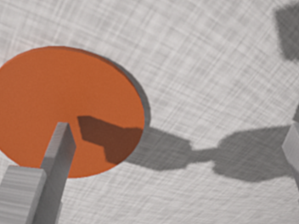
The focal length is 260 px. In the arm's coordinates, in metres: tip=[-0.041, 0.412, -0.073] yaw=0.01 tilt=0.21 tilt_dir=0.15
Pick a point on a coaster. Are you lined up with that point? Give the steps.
Coaster: at (64, 96)
Going straight down, the gripper lands at: (171, 106)
Error right in the picture ≈ -0.052 m
Error up in the picture ≈ 0.017 m
Picture right, in the arm's axes = (cos(yaw), sin(yaw)) = (cos(0.01), sin(0.01)) = (1.000, 0.010)
Picture up, in the arm's axes = (-sin(yaw), cos(yaw)) = (-0.010, 1.000)
Move = error right · picture right + error up · picture up = -0.052 · (1.000, 0.010) + 0.017 · (-0.010, 1.000) = (-0.052, 0.016) m
Goal = tip + move = (-0.041, 0.412) + (-0.052, 0.016) = (-0.093, 0.428) m
Distance to move = √((-0.052)² + 0.016²) = 0.054 m
Lined up (within 0.02 m)? 0.054 ≥ 0.02, so no
